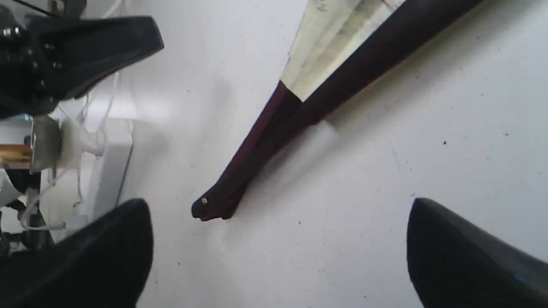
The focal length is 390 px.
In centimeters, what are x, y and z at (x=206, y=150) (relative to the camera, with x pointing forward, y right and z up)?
(32.6, -6.0, -1.4)

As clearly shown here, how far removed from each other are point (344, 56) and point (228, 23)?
147 mm

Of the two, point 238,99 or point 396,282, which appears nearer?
point 396,282

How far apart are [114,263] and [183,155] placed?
0.277m

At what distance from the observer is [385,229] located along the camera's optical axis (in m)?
0.168

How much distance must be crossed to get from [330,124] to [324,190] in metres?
0.035

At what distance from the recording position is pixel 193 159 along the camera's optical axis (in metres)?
0.347

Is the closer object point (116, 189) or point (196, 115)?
point (196, 115)

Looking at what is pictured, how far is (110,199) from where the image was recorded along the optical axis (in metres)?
0.563

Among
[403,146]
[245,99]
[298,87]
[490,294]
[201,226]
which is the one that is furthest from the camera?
[201,226]

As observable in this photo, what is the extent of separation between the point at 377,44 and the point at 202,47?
0.218m

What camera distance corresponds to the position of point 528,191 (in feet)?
0.404

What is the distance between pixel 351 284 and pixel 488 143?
93mm

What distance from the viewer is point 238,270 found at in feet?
0.900

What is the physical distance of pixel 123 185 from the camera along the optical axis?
0.556 meters

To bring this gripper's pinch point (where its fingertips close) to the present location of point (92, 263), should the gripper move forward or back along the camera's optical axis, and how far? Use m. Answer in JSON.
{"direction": "back", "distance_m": 0.036}

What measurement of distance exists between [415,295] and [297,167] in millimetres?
92

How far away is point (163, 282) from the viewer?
16.00 inches

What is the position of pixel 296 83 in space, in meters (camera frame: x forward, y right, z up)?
(0.210, 0.010, 0.027)

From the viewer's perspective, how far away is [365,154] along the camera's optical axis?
0.590 feet

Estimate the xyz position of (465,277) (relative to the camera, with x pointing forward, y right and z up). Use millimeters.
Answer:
(87, 42, -32)

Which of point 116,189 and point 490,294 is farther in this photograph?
point 116,189

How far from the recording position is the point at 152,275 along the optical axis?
43.7 cm

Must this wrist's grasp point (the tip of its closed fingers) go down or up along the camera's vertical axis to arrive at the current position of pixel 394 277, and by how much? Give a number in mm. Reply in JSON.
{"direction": "down", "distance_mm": 32}

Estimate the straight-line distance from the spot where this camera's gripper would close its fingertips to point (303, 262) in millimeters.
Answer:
104

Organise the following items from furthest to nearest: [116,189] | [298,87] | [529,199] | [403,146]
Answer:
[116,189]
[298,87]
[403,146]
[529,199]

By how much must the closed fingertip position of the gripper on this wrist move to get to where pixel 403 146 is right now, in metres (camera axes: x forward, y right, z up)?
(0.042, 0.053, 0.024)
